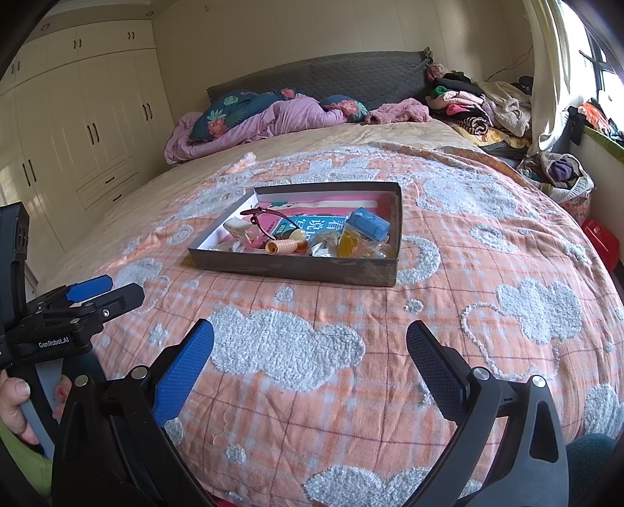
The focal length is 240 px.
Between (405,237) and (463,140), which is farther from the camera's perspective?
(463,140)

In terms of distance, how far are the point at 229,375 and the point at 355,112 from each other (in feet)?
5.259

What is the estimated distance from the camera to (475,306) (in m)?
0.205

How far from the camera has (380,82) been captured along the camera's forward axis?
1.545 metres

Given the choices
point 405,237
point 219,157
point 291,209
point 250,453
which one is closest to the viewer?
point 250,453

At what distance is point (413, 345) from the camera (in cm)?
9.9

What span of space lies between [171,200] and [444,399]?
908 mm

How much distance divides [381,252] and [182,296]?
0.901 feet

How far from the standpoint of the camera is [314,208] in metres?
0.443

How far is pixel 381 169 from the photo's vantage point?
0.572m

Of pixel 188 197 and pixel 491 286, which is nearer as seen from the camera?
pixel 491 286

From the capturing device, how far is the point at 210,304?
11.32 inches

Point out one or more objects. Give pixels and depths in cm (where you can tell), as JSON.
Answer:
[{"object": "blue box", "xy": [366, 223], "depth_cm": 25.5}, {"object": "orange spiral hair tie", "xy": [281, 246]}, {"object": "shallow dark box", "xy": [293, 266], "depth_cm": 28.5}, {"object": "dark red watch", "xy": [259, 218]}]

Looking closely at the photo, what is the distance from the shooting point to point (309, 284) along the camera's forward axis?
28.8cm

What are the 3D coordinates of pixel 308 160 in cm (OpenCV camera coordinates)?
(-0.5, -30.9, 73.2)

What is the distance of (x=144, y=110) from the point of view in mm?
1837

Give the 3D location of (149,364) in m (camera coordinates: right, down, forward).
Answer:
(-0.196, 0.132, 0.224)

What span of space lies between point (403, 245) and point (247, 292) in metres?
0.217
